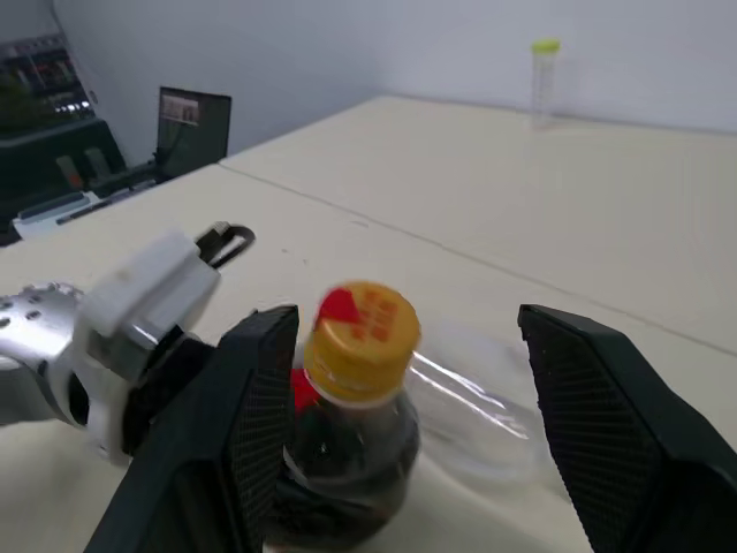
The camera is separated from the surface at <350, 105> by 89.9 centimetres.
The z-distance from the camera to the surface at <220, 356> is 7.3 centimetres.
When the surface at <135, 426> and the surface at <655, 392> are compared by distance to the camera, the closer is the surface at <655, 392>.
